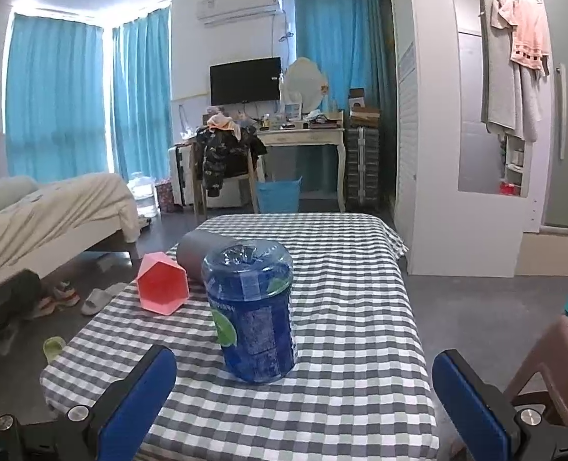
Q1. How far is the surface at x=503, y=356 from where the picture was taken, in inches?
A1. roughly 31.9 in

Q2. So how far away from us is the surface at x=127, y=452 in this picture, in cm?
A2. roughly 6.0 cm

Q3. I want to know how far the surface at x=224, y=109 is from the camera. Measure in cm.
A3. roughly 291.2 cm

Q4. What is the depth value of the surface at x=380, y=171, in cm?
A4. roughly 247.3 cm

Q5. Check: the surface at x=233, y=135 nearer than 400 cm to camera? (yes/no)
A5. yes

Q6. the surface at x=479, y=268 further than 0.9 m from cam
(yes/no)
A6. yes

